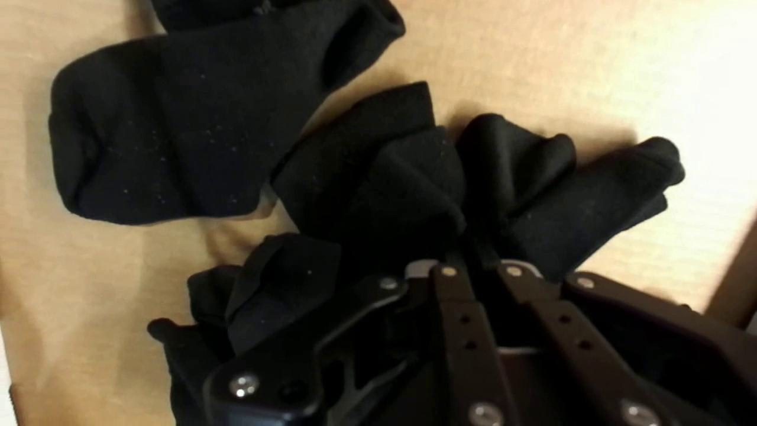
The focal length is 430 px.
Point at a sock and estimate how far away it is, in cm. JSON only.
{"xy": [185, 105], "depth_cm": 16.8}
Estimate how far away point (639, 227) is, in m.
0.211
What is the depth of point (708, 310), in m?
0.231
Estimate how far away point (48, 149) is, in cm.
18.8
